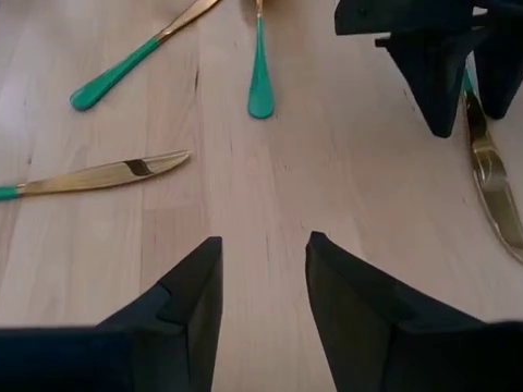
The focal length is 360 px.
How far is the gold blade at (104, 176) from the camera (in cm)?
27.2
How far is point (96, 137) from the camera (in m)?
0.287
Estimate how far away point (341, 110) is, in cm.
27.4
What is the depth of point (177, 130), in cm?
28.1
